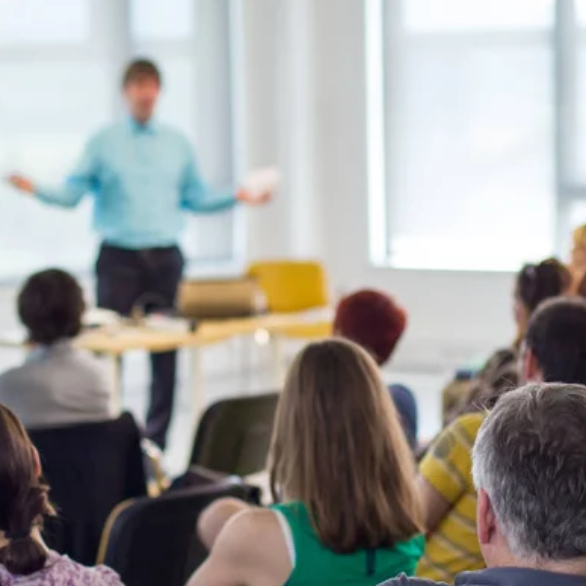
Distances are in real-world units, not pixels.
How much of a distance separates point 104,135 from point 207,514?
16.9 ft

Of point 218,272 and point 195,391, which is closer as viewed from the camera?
point 195,391

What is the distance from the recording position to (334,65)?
10.8m

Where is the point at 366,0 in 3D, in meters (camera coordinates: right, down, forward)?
(0.48, -1.93, 10.69)

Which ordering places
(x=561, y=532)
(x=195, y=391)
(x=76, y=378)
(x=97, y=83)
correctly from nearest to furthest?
(x=561, y=532), (x=76, y=378), (x=195, y=391), (x=97, y=83)

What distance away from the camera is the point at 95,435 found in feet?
13.1

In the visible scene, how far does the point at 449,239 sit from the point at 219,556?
8.12 metres

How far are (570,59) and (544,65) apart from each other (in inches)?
7.5

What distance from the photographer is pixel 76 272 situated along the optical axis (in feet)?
32.4

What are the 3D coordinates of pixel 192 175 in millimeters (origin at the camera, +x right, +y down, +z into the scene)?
(-512, -596, 8218)

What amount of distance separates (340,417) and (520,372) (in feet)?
2.98

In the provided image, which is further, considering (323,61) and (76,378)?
(323,61)

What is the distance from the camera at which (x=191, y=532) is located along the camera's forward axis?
3.64m

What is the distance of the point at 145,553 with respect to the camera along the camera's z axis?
11.8 ft

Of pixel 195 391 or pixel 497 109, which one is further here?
pixel 497 109

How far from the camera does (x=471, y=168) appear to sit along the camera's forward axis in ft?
34.7

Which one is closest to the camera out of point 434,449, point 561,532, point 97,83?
point 561,532

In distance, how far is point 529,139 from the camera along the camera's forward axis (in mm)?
10345

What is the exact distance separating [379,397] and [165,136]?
17.9ft

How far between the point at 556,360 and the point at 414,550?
0.69 meters

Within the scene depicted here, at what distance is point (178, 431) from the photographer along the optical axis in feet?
28.3

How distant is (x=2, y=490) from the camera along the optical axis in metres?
2.45

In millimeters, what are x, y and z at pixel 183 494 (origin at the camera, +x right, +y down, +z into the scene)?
(-244, 449, 3580)
